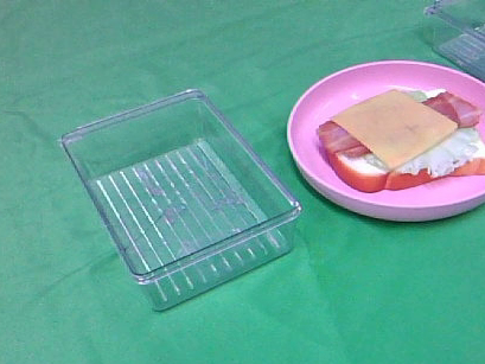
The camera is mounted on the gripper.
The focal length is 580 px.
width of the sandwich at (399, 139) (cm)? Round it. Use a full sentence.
The sandwich at (399, 139) measures 14 cm across.
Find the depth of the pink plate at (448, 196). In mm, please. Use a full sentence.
The camera sees the pink plate at (448, 196) at a depth of 503 mm.
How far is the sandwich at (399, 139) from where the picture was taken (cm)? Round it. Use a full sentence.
From the lens, the sandwich at (399, 139) is about 51 cm away.
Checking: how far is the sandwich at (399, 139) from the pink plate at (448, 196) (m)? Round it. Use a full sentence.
The direct distance between the sandwich at (399, 139) and the pink plate at (448, 196) works out to 0.07 m.
